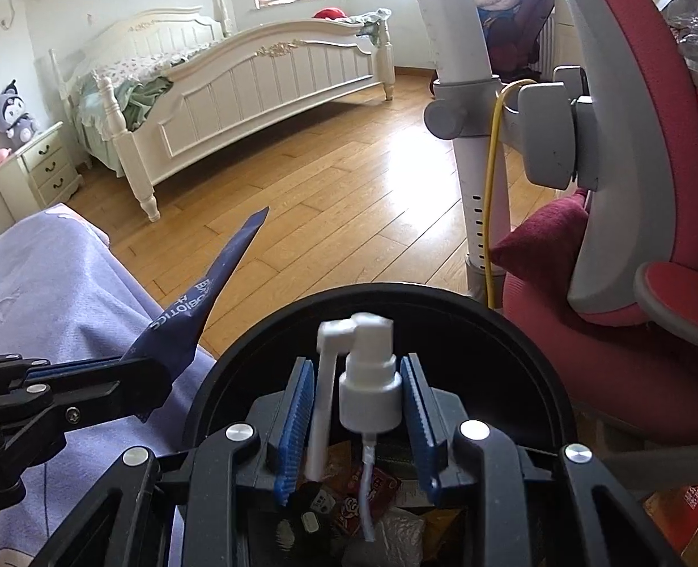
Work out how far the point at (353, 77) is from the camera's viewpoint.
=> 196.5 centimetres
Please tell me the depth of the point at (472, 441) as seen from the camera.
=> 7.1 centimetres
The point at (369, 393) vs the point at (494, 455): is the first one farther from the camera?
=> Yep
Order the point at (101, 402) and the point at (154, 218) by distance to the camera: which is closest?
=> The point at (101, 402)
Estimate how far from the lens the point at (265, 156) is.
=> 168.9 centimetres
